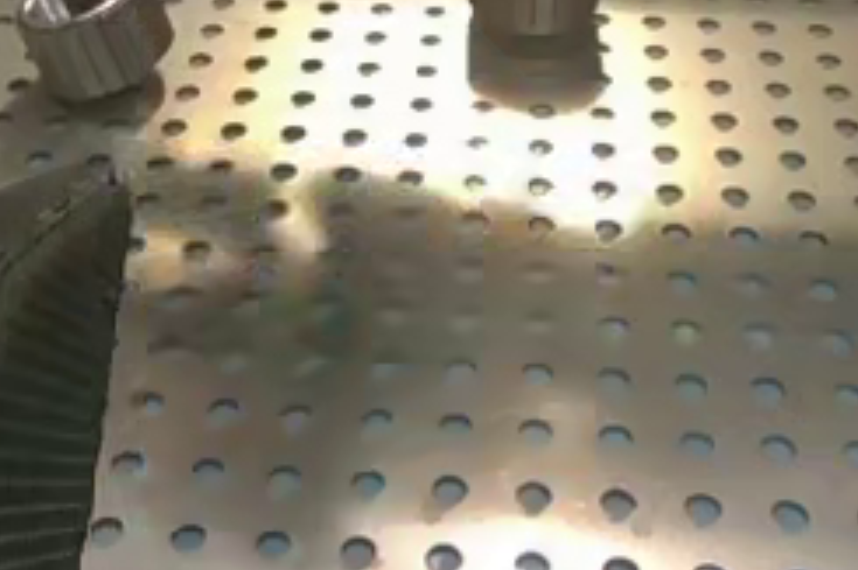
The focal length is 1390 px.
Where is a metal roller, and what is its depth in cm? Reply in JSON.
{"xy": [96, 22], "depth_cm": 32.8}
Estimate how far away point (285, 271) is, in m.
0.288
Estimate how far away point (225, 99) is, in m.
0.340
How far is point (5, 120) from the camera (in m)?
0.336
